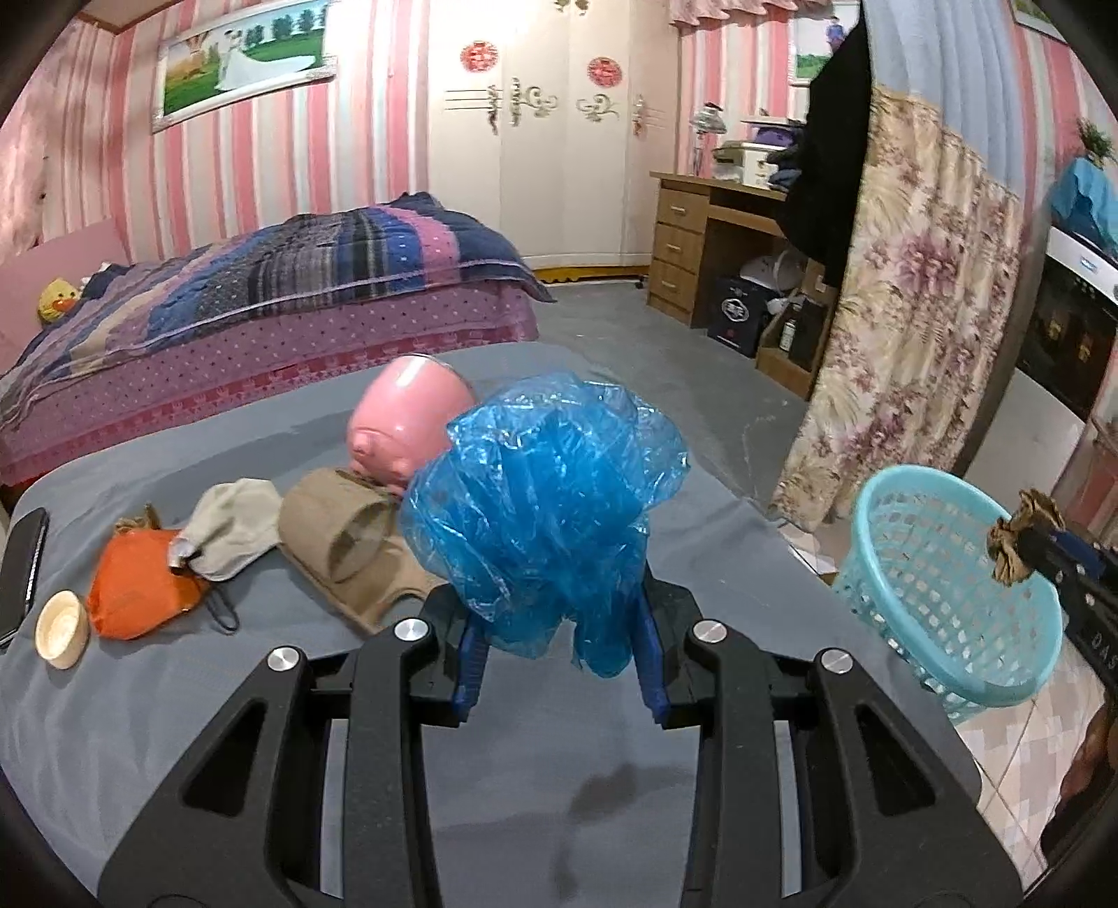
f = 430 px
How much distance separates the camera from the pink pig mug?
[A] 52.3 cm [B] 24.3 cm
[B] 24.3 cm
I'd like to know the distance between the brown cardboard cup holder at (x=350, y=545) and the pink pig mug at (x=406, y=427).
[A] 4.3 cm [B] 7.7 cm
[B] 7.7 cm
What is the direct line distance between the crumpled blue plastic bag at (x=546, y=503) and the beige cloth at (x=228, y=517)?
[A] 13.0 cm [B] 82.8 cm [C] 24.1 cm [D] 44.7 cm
[C] 24.1 cm
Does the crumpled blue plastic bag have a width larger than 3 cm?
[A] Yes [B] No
[A] Yes
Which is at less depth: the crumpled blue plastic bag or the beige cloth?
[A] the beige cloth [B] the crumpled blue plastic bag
[B] the crumpled blue plastic bag
